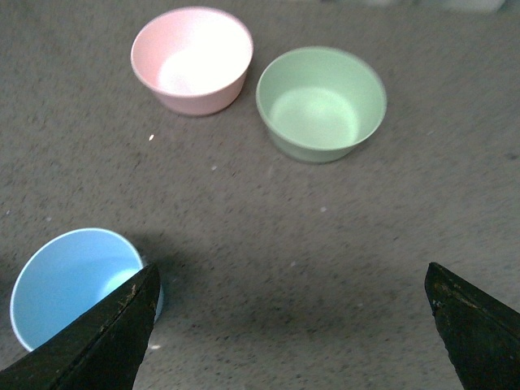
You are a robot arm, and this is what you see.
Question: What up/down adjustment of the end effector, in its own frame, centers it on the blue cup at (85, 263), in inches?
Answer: 3.5 inches down

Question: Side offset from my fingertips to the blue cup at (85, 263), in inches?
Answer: 5.3 inches to the left

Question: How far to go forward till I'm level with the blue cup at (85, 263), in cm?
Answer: 10.3 centimeters

